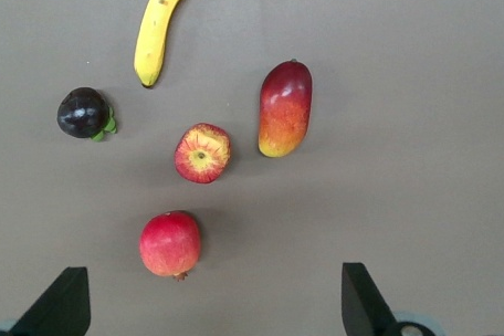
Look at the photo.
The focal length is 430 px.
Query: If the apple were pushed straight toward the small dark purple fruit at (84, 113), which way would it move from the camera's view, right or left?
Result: Left
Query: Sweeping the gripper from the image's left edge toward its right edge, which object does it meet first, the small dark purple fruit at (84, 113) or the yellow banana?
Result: The small dark purple fruit
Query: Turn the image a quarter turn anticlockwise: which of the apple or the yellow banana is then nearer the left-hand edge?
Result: The yellow banana
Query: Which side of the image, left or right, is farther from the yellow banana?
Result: Right
